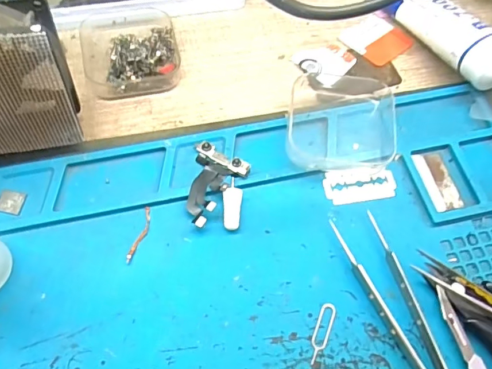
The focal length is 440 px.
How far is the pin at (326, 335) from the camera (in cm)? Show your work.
Edges: (331, 303), (311, 365)
Physical span ~ 3.4 cm
Span in the image = sqrt((331 - 311)**2 + (365 - 303)**2) = 65 px
Depth = focal length * physical span / span in the image = 440 * 3.4 / 65 = 23.0 cm
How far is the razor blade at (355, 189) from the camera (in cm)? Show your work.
Edges: (323, 189), (395, 180)
Physical span ~ 4.3 cm
Span in the image = sqrt((395 - 323)**2 + (189 - 180)**2) = 73 px
Depth = focal length * physical span / span in the image = 440 * 4.3 / 73 = 25.9 cm
